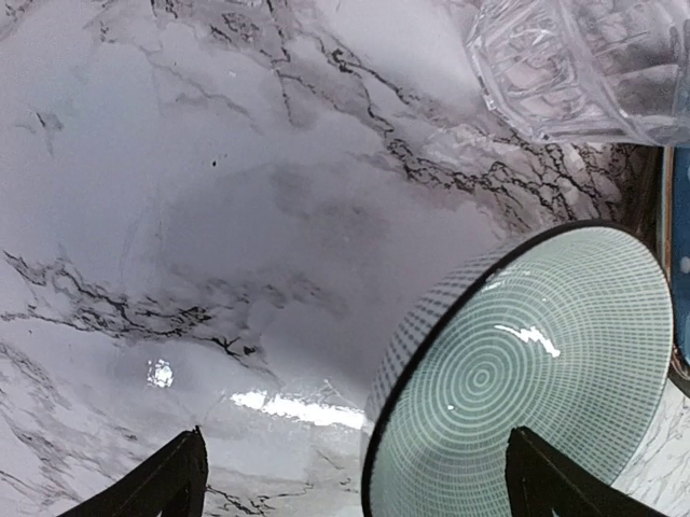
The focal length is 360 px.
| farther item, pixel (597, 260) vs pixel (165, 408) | Pixel (165, 408). |
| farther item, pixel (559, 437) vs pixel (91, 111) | Pixel (559, 437). |
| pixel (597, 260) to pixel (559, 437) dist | 3in. |
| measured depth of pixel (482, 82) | 5in. |
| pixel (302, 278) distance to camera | 5in. |
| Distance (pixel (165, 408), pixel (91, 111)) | 4in. |
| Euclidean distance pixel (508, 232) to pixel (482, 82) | 2in. |
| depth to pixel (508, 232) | 5in. |
